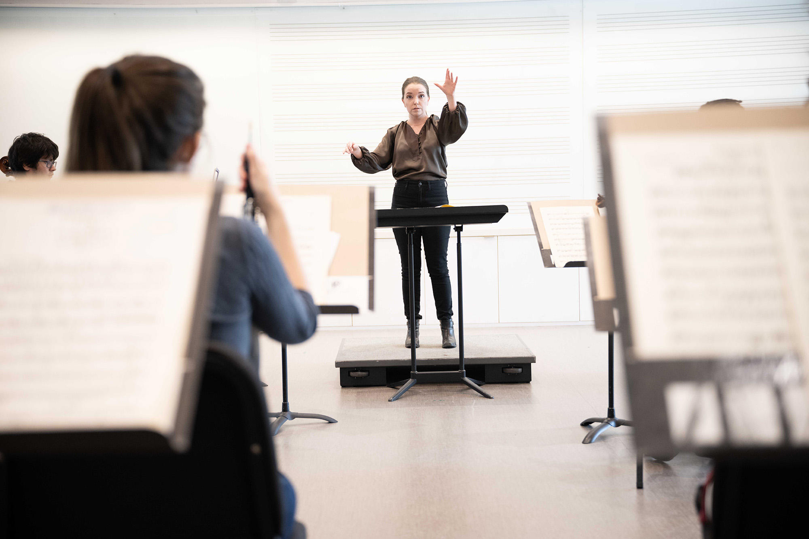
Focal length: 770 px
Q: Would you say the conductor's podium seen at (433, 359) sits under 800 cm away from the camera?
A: Yes.
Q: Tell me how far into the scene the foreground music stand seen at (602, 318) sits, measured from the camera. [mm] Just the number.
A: 3321
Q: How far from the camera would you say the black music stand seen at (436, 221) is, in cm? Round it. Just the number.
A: 429
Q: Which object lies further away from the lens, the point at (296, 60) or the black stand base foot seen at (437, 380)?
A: point at (296, 60)
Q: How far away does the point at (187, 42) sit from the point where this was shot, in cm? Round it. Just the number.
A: 667
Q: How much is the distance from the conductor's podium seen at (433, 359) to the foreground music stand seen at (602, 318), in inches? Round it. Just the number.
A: 64
